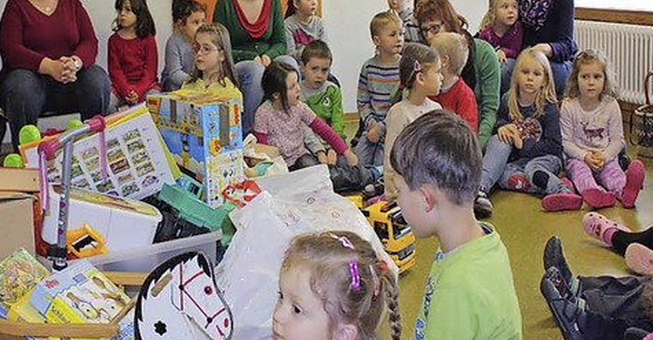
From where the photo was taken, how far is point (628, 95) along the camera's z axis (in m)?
6.35

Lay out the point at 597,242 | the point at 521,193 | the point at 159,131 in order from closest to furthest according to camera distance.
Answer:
the point at 159,131 < the point at 597,242 < the point at 521,193

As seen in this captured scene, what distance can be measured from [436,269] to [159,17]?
4.53 meters

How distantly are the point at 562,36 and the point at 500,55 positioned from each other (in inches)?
14.1

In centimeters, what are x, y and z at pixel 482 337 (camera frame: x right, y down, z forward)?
(28, 30, 188)

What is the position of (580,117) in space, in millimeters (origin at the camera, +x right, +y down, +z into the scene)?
(1213, -250, 4964)

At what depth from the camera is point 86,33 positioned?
5.24 m

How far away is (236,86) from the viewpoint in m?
4.53

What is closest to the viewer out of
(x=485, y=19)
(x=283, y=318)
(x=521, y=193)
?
(x=283, y=318)

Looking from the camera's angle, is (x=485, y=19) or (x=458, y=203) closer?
(x=458, y=203)

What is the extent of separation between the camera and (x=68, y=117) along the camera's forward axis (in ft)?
18.3

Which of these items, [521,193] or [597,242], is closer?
[597,242]

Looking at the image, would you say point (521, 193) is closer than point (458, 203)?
No

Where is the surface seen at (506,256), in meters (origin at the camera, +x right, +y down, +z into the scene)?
(0.34, 0.17, 1.99)

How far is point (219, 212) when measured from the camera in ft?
9.97

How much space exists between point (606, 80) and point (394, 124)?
1175 millimetres

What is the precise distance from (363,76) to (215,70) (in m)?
1.01

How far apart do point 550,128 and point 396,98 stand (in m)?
0.79

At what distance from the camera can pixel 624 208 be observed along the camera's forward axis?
457 cm

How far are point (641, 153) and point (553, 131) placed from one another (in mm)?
806

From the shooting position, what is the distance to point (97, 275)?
7.84 ft

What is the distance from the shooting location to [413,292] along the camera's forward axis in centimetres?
360

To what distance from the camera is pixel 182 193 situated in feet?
9.80
